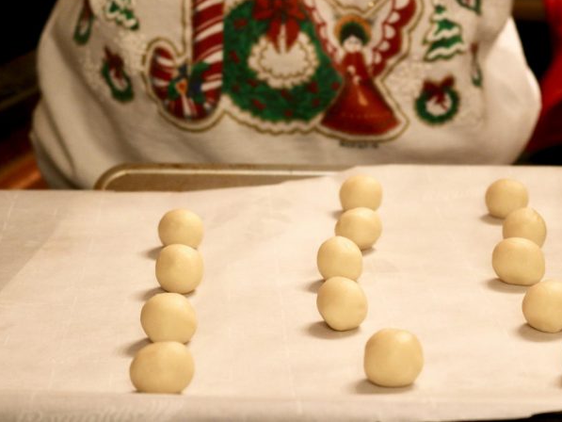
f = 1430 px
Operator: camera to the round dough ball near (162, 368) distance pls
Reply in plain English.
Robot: The depth is 29.6 in.
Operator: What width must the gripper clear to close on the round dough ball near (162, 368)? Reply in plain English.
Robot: I'd put it at 1.4 in.
